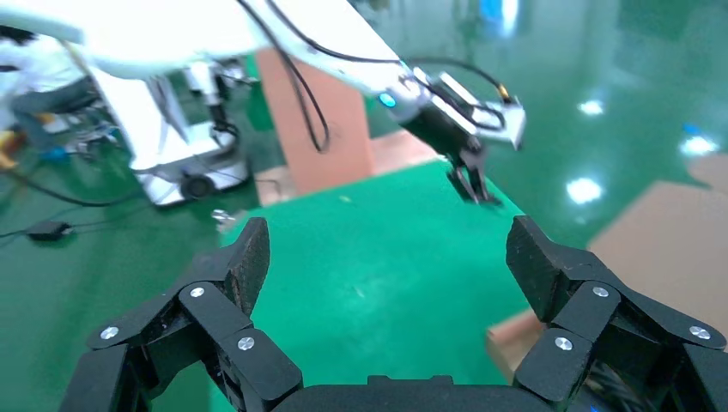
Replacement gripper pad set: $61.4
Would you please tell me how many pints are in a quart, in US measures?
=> There are 2 US pints in a US quart.
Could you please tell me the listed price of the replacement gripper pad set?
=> The replacement gripper pad set is listed at $61.4.
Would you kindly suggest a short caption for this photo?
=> Robot arm over a green work surface
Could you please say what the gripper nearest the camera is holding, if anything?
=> Nothing; its jaws are open and empty
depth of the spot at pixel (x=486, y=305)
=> 0.54 metres.
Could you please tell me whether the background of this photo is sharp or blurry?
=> The background looks rather blurry, especially towards the edges of the scene.
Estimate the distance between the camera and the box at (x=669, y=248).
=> Depth: 0.43 metres.
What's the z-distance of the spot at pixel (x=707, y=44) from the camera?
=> It's roughly 2.11 metres from the lens.
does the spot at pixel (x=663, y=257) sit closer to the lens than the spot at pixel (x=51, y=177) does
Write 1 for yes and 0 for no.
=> 1
